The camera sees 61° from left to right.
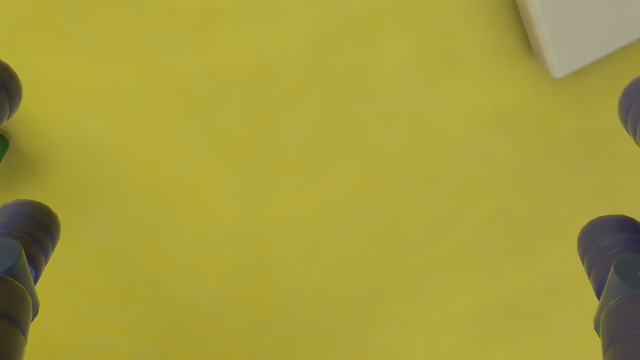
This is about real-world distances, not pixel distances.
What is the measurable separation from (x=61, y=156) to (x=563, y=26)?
41.9 centimetres

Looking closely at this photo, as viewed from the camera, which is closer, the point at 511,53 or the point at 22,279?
the point at 22,279

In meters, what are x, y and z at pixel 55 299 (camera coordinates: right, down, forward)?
(-0.287, 0.130, 0.587)

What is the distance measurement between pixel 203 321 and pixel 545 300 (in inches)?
17.04

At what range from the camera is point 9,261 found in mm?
134

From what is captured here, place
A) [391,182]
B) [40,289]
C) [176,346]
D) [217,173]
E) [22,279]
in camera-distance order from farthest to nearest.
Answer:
[176,346]
[40,289]
[391,182]
[217,173]
[22,279]

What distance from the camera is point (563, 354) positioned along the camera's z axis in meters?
0.794

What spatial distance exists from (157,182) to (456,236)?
32.1 cm

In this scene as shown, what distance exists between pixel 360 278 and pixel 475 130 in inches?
8.79

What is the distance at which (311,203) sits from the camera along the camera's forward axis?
1.769 feet

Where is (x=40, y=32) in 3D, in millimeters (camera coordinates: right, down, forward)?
(-205, -108, 397)

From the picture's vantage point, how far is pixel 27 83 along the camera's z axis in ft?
1.382

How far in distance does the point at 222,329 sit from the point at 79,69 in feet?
1.196

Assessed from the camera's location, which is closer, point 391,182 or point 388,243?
point 391,182

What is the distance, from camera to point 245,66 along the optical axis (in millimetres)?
433

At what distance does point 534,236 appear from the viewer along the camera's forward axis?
612 millimetres

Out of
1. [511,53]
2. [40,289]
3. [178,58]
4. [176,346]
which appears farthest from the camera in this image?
[176,346]

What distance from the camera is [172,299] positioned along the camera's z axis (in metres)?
0.610

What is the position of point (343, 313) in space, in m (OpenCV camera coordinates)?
(0.029, 0.164, 0.665)

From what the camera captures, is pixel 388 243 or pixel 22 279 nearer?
pixel 22 279

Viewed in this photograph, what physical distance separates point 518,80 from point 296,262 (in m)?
0.293

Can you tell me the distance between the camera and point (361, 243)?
23.07 inches

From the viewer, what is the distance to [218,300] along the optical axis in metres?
0.621
